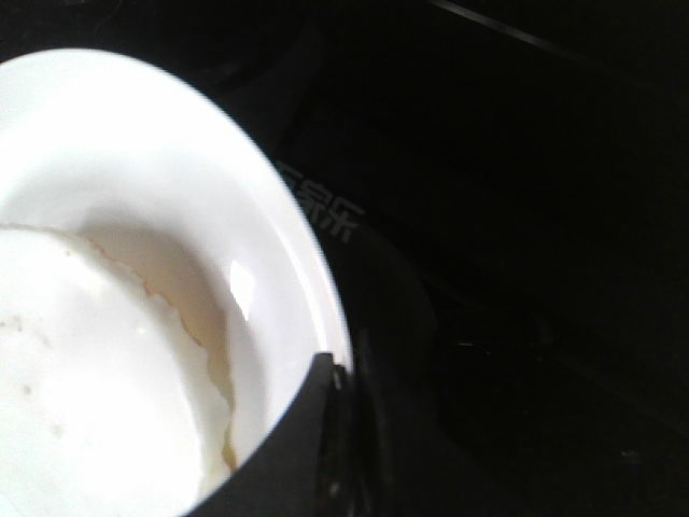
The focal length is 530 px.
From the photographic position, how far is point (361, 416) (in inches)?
3.66

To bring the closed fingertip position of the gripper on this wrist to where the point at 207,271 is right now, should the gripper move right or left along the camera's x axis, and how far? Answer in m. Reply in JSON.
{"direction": "left", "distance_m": 0.041}

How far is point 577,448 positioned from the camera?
0.555 ft

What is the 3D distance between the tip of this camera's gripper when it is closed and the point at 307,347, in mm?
16

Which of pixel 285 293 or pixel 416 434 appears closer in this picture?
pixel 416 434

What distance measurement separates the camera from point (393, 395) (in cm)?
9.1

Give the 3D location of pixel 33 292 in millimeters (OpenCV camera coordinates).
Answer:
(-86, 13, 149)

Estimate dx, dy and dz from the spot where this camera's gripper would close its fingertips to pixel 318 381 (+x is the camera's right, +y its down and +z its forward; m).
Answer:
(-0.007, -0.007, -0.020)

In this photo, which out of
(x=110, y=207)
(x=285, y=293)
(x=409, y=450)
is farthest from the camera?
(x=110, y=207)

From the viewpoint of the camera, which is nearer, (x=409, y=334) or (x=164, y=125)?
(x=164, y=125)

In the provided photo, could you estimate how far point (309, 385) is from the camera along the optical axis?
96 mm

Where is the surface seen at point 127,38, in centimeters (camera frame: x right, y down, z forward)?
(-10.0, -9.7, 25.0)

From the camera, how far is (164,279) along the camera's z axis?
0.495 feet

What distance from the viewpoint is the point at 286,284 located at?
131mm

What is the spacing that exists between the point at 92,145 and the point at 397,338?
0.370ft

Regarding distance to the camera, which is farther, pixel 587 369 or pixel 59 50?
pixel 587 369

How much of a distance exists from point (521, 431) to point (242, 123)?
160mm

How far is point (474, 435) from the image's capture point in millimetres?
179

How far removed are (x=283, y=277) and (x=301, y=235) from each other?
0.041 feet

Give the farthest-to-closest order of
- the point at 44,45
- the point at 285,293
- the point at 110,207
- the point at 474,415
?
the point at 44,45, the point at 474,415, the point at 110,207, the point at 285,293

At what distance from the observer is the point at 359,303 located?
0.614 ft

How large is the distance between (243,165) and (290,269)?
0.029m

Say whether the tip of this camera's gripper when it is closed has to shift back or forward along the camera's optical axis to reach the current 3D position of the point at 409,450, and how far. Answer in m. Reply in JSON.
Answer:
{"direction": "back", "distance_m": 0.042}

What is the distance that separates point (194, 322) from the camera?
5.83 inches

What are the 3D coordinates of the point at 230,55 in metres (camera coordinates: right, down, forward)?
(-0.049, -0.084, 0.236)

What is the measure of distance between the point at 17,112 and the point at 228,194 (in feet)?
0.211

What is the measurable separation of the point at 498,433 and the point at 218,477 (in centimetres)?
9.3
